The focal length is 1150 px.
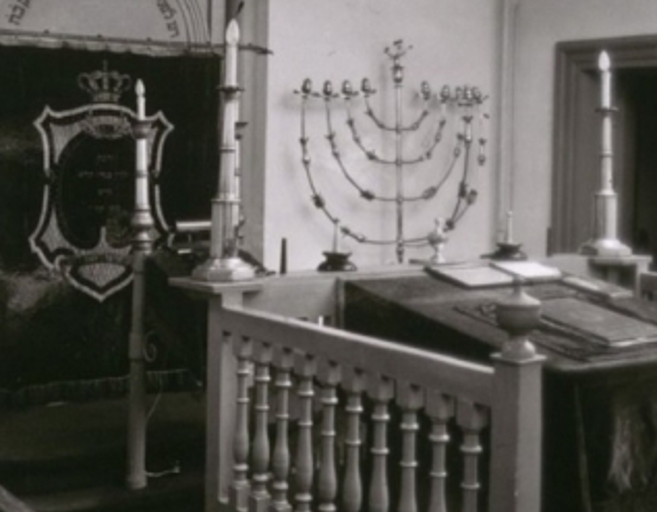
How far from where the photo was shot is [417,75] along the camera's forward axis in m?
7.22

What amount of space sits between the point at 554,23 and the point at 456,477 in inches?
194

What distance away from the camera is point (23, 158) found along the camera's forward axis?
5433 millimetres

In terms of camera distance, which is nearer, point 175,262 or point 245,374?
point 245,374

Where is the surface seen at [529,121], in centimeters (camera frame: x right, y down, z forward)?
(131, -88, 754)

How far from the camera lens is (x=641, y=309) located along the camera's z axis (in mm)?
3371

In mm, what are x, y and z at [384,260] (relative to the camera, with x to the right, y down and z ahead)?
(347, 25, 7196)

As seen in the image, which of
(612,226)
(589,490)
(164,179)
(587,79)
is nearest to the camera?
(589,490)

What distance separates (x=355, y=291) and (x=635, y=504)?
0.99m

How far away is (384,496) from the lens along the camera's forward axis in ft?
9.03

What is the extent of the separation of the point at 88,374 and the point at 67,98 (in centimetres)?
137

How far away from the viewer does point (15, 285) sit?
542 centimetres

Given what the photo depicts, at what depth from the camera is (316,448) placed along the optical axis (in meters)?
3.56

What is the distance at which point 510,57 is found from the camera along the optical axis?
7571 mm

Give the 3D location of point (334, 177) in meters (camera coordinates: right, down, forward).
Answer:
(0.04, -0.48, 6.92)

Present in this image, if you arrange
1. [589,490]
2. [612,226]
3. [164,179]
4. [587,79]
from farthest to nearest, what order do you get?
[587,79]
[164,179]
[612,226]
[589,490]

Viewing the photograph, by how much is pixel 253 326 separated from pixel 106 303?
2.73 meters

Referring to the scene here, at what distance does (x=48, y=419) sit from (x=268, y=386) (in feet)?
7.78

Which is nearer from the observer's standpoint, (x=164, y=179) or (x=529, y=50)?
(x=164, y=179)

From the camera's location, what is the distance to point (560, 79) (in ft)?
24.0

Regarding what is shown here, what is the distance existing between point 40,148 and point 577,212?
354 cm

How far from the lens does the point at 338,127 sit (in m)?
6.89

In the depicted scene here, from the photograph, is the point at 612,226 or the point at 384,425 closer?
the point at 384,425
